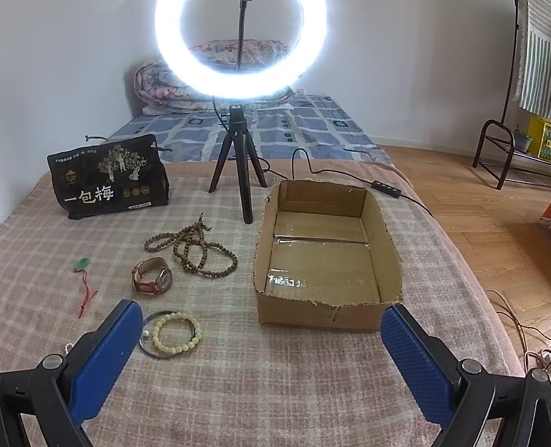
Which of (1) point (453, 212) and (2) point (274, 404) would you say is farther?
(1) point (453, 212)

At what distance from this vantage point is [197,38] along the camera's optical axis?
1383 mm

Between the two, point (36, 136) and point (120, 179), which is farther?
point (36, 136)

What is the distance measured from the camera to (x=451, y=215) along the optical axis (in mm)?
1165

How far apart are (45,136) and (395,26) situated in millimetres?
1888

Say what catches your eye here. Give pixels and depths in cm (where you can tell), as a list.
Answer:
- black snack bag (112, 184): 49.2 cm
- tripod (240, 39): 37.9 cm
- pendant (84, 265): 39.3 cm
- yellow bead bracelet (177, 330)
- empty cardboard box (327, 316): 30.0 cm
- watch (153, 275): 39.1 cm

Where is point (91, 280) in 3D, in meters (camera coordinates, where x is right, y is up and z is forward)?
(-0.280, -0.089, 0.371)

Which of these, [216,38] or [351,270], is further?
[216,38]

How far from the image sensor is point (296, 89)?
1636 millimetres

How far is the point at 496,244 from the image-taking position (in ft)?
3.246

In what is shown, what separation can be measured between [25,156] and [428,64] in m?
2.133

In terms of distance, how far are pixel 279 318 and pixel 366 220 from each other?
0.256 metres

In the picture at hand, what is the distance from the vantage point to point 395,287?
323 millimetres

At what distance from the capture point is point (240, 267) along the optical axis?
0.415 m

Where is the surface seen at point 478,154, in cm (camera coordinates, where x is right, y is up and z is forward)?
(143.5, 47.1, 161.6)

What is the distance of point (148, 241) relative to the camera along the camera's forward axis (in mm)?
445

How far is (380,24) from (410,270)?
1667mm

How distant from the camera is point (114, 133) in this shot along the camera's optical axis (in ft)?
3.410
